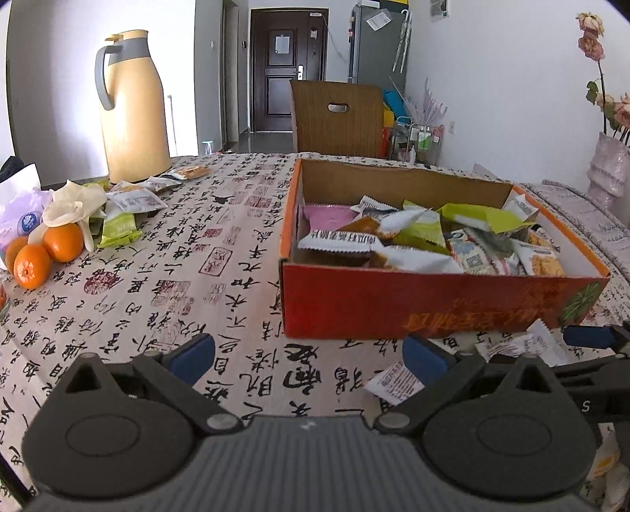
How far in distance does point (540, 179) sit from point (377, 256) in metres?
1.19

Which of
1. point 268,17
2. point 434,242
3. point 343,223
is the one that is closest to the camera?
point 434,242

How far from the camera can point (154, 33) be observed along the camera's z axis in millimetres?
1754

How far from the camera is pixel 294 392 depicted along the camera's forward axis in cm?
17.9

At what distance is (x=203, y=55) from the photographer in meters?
2.16

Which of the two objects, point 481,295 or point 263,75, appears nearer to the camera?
point 481,295

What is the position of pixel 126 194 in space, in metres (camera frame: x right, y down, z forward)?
(-0.252, -0.094, 0.341)

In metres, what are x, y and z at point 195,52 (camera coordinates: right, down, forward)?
(-1.018, -1.876, 1.984)

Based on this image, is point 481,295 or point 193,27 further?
point 193,27

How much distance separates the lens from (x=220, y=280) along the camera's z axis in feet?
0.88

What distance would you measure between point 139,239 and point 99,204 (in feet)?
0.28

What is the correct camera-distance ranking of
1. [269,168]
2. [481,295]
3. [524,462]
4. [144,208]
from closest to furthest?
[524,462], [481,295], [144,208], [269,168]

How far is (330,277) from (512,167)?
1377 millimetres

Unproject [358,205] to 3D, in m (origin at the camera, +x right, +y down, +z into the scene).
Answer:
(0.061, -0.073, 0.366)

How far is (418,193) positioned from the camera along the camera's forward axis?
0.38m

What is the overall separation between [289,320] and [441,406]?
0.482 feet

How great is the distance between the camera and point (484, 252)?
0.797ft

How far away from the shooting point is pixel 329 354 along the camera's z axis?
0.21 meters

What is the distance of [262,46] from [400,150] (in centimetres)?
323.5

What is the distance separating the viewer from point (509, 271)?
0.22 metres

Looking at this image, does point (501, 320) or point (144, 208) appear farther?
point (144, 208)

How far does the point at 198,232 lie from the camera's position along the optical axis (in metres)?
0.34

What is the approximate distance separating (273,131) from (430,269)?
466.6 centimetres
